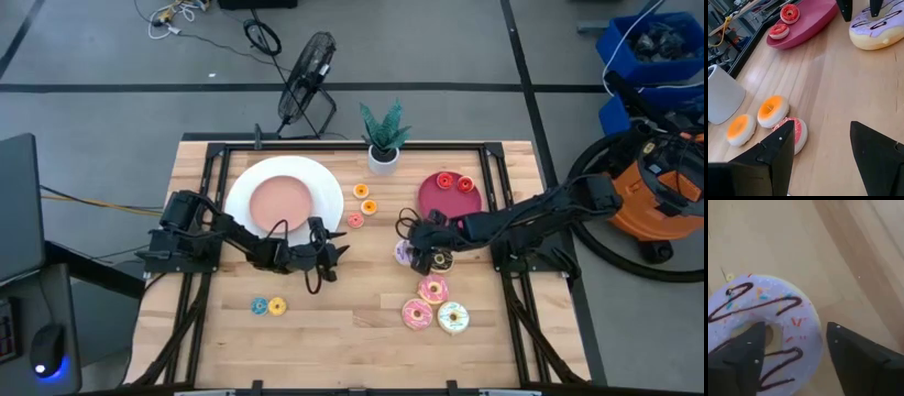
<question>Estimate depth: the purple donut at pixel (796, 331). A rough figure will do.</question>
<answer>11 centimetres</answer>
